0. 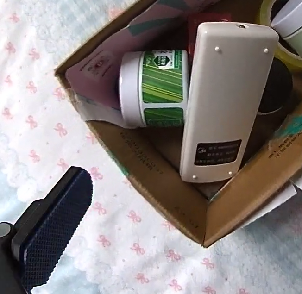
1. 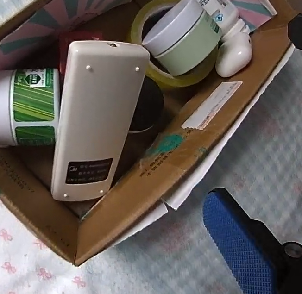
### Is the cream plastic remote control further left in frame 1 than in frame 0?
yes

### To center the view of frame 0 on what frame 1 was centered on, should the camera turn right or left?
right

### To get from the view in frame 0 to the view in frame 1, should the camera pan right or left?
right

